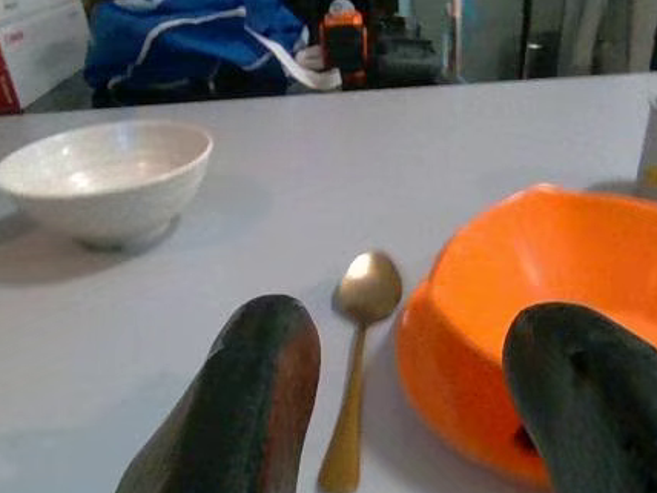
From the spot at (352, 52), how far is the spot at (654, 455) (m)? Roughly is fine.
0.88 meters

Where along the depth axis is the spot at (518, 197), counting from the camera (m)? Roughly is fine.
0.34 meters

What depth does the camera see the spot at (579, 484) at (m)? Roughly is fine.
0.07 meters

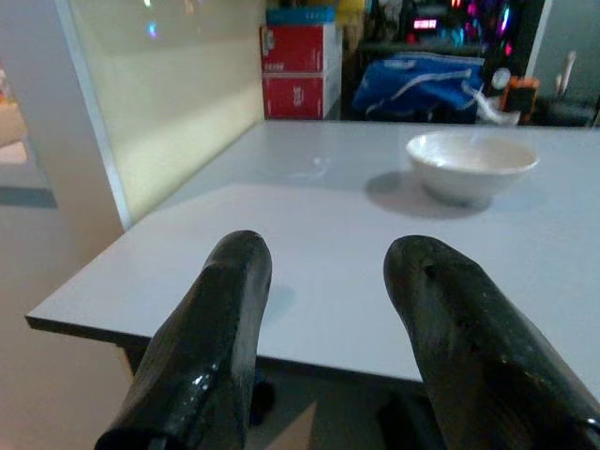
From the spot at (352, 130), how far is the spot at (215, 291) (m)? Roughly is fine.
0.78 meters

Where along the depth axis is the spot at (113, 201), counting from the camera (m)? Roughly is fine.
0.44 meters

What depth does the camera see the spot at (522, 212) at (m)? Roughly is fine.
0.44 meters

